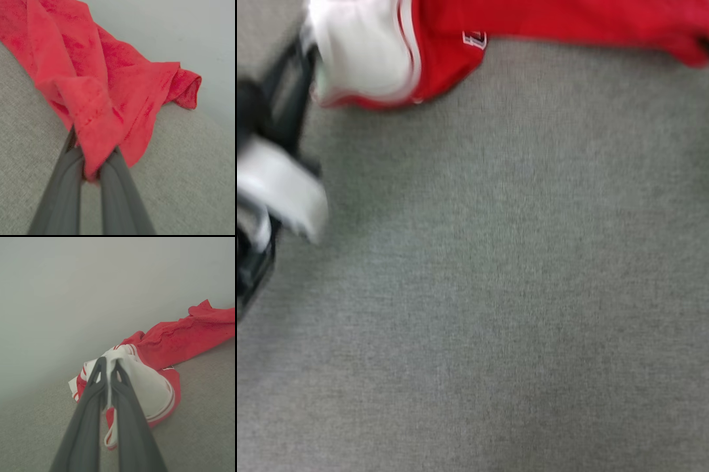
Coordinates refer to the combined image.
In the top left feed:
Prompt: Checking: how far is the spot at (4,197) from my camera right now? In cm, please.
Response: About 14.5cm

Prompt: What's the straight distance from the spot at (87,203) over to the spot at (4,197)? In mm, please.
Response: About 60mm

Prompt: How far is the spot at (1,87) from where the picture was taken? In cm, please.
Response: About 18.6cm

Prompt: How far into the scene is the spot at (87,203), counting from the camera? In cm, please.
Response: About 16.4cm

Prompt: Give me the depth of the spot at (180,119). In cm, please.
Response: About 26.0cm

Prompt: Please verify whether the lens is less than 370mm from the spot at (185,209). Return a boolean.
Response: True

